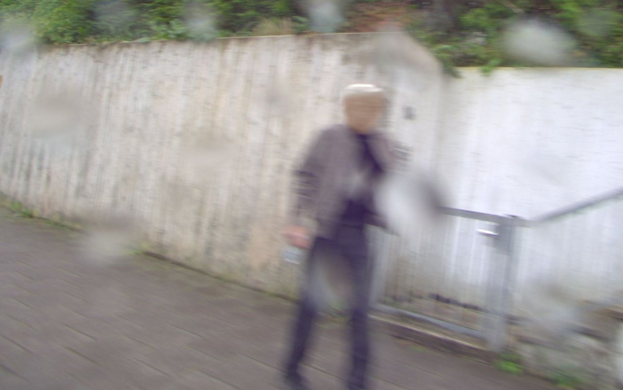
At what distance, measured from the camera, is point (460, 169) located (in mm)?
5596

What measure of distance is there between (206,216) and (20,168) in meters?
4.60

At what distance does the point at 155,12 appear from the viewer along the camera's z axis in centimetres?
786

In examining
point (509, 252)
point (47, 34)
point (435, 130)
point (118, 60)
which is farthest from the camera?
point (47, 34)

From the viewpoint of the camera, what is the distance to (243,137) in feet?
19.3

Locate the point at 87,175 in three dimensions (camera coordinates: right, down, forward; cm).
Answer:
(-320, -28, 773)

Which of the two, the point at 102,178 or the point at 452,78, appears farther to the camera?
the point at 102,178

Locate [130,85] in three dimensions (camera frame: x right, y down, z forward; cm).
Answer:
(-249, -146, 728)

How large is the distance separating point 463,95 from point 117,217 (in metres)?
4.83

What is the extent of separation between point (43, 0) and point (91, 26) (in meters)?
2.33

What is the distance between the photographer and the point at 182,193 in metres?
6.43

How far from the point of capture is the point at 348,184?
3.01m

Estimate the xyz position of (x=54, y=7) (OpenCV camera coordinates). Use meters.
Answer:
(-4.77, -3.39, 9.97)

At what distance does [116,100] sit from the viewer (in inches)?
293

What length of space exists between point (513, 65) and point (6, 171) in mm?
8361

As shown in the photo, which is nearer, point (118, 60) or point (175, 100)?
point (175, 100)

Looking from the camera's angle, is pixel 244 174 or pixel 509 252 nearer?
pixel 509 252

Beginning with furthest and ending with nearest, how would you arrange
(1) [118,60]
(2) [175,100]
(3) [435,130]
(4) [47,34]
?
(4) [47,34], (1) [118,60], (2) [175,100], (3) [435,130]

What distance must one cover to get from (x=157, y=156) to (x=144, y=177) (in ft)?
1.12

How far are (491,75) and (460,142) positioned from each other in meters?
0.78

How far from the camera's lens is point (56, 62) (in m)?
8.57

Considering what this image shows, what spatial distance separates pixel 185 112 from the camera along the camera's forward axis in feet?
21.3

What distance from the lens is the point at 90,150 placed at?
7.74 metres
